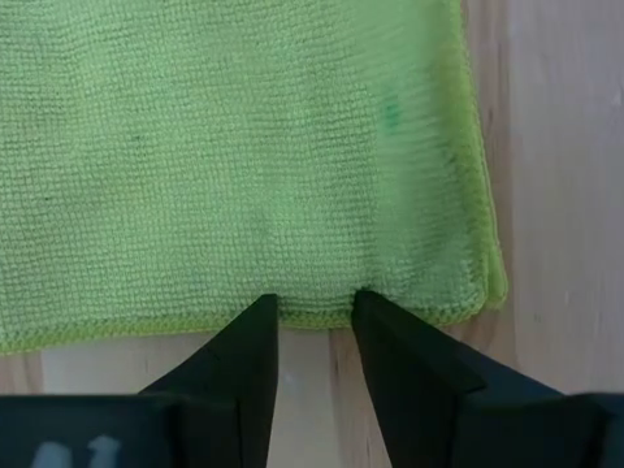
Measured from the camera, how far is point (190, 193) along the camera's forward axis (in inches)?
4.15

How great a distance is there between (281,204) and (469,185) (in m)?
0.044

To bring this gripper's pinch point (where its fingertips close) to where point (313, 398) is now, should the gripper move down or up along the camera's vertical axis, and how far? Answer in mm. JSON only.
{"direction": "down", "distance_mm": 23}

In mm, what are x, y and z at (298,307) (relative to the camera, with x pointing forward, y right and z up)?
(106, -4, -18)

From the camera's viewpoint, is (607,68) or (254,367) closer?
(254,367)

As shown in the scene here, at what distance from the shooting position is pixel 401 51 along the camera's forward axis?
0.102 m

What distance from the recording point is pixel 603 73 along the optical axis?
0.099 m

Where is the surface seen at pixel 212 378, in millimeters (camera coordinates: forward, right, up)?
(61, -15, -21)

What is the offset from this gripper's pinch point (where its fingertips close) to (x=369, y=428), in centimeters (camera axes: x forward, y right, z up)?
(0.0, 1.4, -3.0)

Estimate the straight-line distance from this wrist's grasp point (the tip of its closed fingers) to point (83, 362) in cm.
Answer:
6.8

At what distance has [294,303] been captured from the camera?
10.6 cm

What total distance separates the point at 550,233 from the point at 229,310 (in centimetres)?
7.9

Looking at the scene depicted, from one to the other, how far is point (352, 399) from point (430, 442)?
4.3 cm

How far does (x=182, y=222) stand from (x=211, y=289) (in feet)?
0.061

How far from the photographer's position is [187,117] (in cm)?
10.5

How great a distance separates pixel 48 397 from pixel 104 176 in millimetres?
83

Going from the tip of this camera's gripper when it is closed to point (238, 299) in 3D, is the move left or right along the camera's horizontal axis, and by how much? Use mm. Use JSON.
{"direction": "left", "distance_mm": 19}

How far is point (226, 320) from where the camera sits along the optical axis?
0.347 ft

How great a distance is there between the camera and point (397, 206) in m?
0.104

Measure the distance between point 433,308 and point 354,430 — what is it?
38 mm

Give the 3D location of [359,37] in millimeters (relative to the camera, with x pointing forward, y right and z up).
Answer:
(103, 11, 47)

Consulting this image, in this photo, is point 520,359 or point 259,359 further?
point 520,359

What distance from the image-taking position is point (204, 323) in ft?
0.347

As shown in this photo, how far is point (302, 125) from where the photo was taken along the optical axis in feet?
0.344
